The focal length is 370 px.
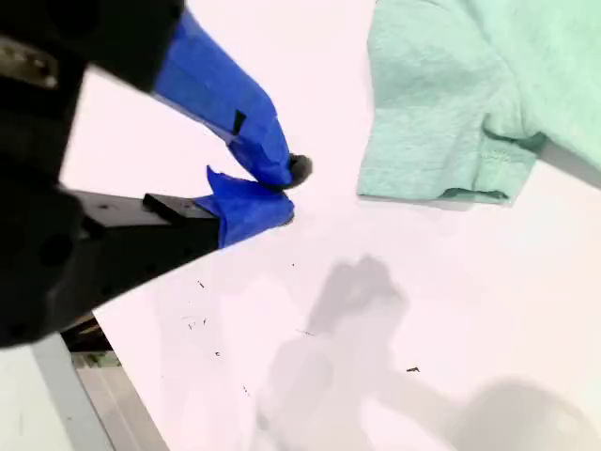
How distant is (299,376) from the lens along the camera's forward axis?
0.536ft

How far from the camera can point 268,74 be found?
204mm

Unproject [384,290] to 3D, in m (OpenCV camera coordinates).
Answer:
(0.032, 0.023, 0.144)

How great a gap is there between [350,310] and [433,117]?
83mm

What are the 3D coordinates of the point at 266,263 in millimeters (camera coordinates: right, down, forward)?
(-18, 16, 184)

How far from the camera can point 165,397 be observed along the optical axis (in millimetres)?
216

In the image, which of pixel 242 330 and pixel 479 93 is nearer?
pixel 479 93

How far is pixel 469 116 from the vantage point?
0.131m

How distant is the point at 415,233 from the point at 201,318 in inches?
5.08

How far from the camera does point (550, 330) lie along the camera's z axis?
0.361 feet

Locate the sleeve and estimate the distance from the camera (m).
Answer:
[432,122], 0.141 m

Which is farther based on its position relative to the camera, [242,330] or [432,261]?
[242,330]

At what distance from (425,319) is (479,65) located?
9.2 cm

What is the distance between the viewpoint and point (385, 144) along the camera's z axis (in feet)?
0.501

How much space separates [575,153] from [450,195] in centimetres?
3.9

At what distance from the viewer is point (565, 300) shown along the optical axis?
0.358ft

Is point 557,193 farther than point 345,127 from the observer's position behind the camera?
No

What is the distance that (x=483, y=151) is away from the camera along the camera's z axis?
0.126 m
